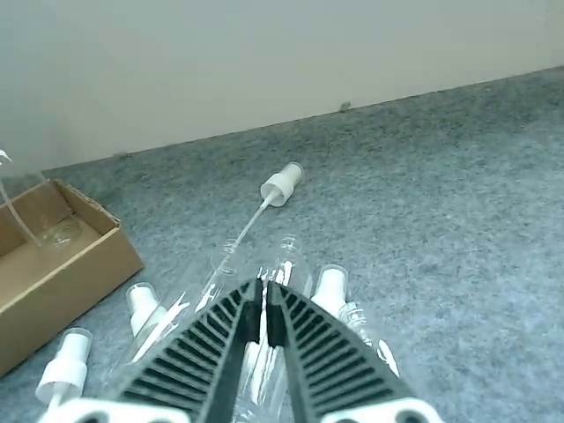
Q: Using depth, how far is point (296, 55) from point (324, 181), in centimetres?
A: 14.4 centimetres.
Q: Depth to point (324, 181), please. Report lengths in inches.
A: 13.2 inches.
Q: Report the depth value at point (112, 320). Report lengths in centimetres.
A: 27.0 centimetres.
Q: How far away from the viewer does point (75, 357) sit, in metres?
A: 0.236 metres.
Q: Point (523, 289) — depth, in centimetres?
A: 21.5 centimetres.
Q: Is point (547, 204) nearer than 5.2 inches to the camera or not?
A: No.
